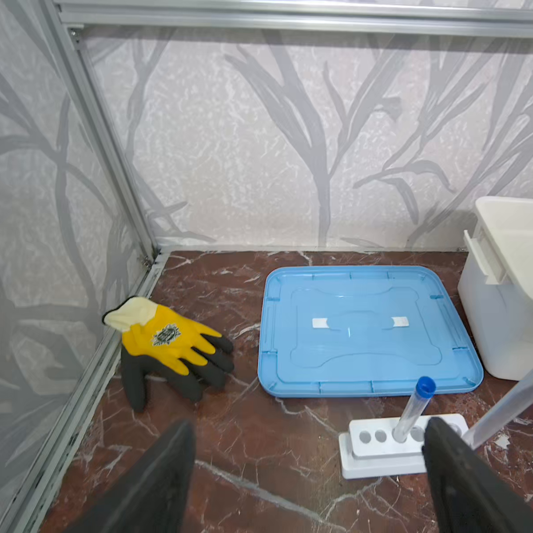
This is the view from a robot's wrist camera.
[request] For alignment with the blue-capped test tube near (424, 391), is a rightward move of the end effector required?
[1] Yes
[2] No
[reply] 1
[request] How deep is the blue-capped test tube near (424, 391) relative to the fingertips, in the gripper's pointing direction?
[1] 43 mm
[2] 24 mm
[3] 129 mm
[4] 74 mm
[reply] 3
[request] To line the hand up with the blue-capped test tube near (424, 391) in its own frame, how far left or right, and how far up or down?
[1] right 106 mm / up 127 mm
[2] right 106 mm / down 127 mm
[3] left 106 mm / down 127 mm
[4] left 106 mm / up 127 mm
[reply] 2
